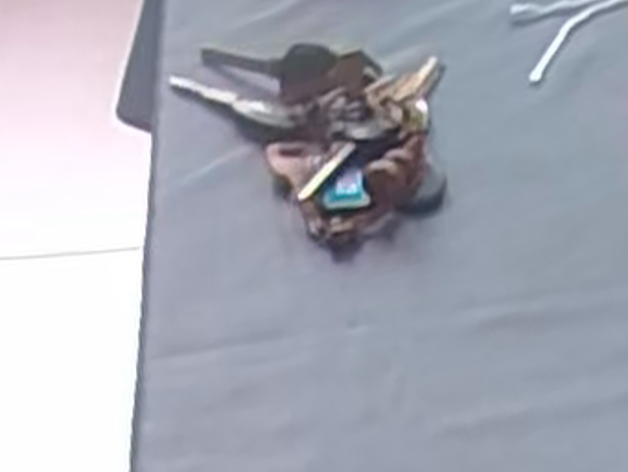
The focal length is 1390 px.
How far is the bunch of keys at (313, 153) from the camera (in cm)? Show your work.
Edge pixels: (167, 78), (440, 78)
True span ~ 11.4 cm
Apparent span = 440 - 167 = 273 px
Distance from the camera = focal length * true span / apparent span = 1390 * 11.4 / 273 = 58.0 cm
